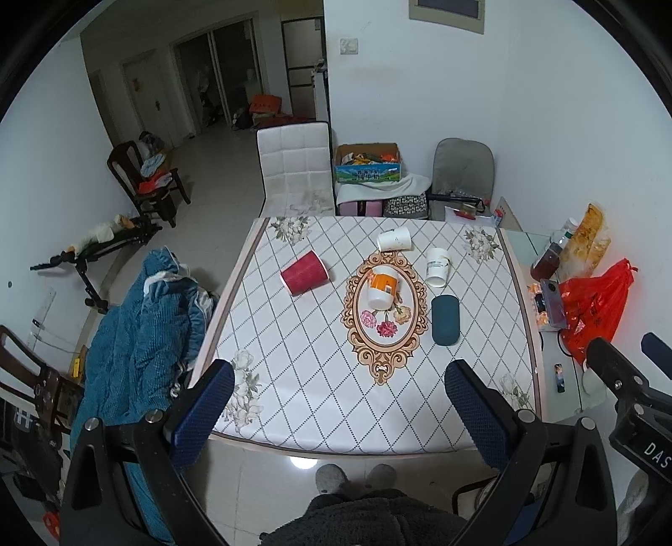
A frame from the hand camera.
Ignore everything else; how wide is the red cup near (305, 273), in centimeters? I'd put it at 11cm.
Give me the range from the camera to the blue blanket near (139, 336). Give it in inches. Close to 34in.
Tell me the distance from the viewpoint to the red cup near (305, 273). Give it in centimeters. That's 63cm.
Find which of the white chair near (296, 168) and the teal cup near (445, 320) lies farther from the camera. The white chair is farther.
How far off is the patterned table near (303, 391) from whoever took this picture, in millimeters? It's about 526mm away.
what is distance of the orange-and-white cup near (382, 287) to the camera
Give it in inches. Estimated at 23in.
